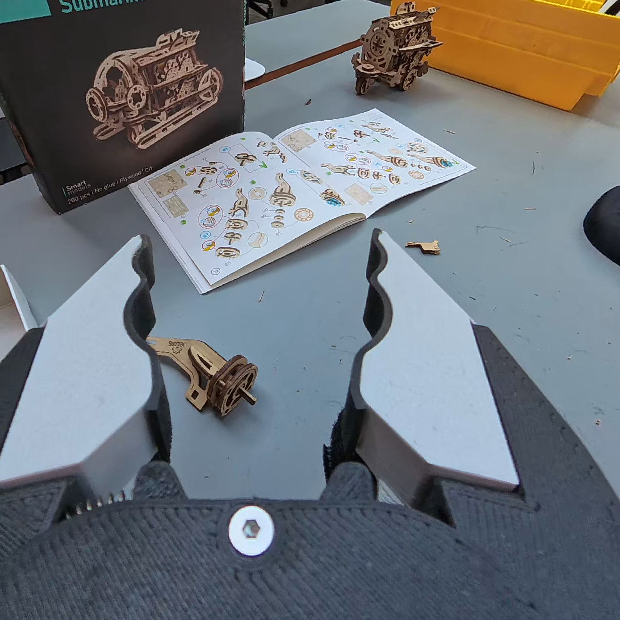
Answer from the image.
**camera to pixel (43,210) distance pls
Measure in millimetres. Answer in a sentence.**
Its depth is about 271mm.

**How far is pixel (491,179) from me, looking through this camera in millimetres? Tell me briefly.**
Around 379mm.

**Which is further into the scene, pixel (445,165) or pixel (265,182)? Answer in a sentence.**
Pixel (445,165) is the farther one.

**Are the camera and pixel (451,466) separated by more than 100mm?**
no

**Work out how far pixel (203,396) is from the camera's viewpoint. Measure in millimetres. Answer in a sentence.**
The camera is 204mm from pixel (203,396).

